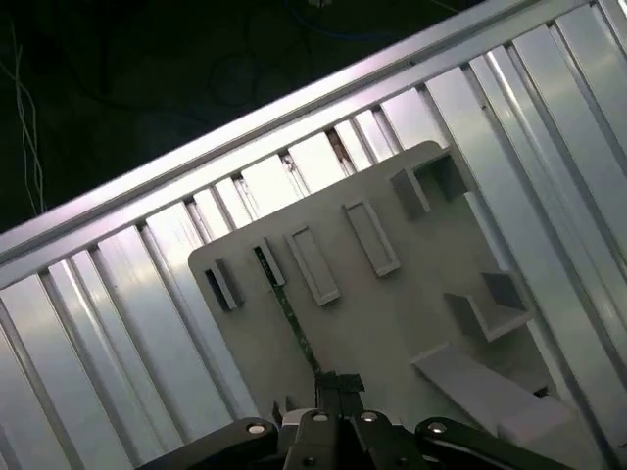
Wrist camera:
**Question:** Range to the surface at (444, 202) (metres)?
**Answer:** 0.291 m

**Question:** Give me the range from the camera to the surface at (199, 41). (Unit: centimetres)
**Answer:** 113.3 cm

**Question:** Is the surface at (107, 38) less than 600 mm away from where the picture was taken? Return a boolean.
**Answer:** false

